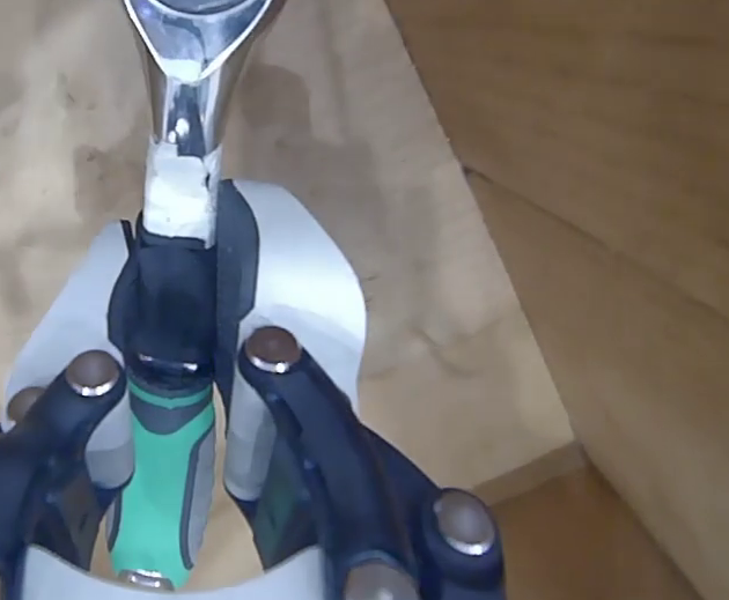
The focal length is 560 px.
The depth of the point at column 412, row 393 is 0.245 m.
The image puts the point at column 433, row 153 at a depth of 0.200 m.
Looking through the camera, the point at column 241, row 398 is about 0.088 m away.
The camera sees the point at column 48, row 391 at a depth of 0.077 m.
